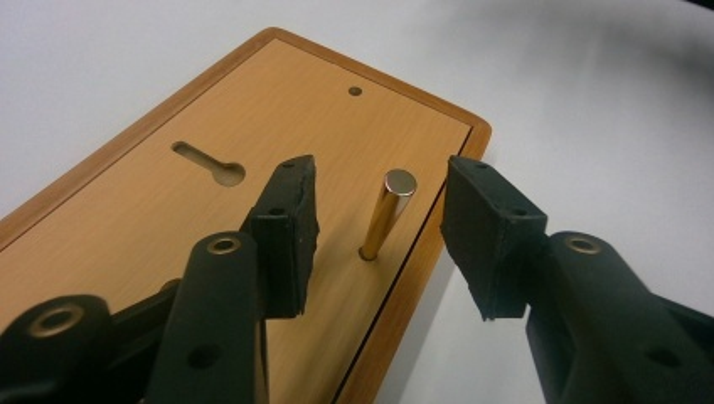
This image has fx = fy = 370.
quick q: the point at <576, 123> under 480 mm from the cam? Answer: Yes
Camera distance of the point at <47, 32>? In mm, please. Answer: 197 mm
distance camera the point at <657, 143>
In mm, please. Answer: 210 mm
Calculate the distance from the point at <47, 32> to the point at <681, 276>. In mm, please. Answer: 336 mm
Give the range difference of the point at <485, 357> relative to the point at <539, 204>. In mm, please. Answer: -45 mm
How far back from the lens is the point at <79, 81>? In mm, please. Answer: 178 mm
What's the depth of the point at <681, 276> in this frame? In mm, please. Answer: 158 mm
